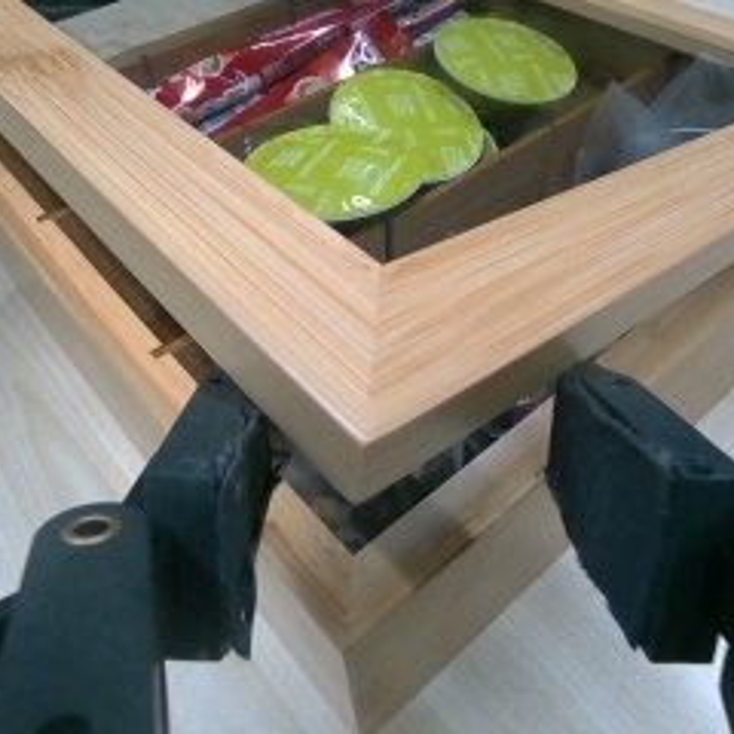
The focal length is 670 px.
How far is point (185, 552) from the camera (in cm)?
7.0
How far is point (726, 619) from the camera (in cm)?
6.9
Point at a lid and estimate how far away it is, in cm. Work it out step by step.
Pixel: (496, 53)
Endpoints: (435, 41), (576, 81)
Size in the image = √((576 − 435)² + (81 − 41)²) = 147 px
True size ≈ 5.3 cm
Depth = focal length × true size / size in the image = 670 × 5.3 / 147 = 24.2 cm
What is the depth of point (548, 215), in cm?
11.3
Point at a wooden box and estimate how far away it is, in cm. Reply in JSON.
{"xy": [652, 267], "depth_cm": 10.0}
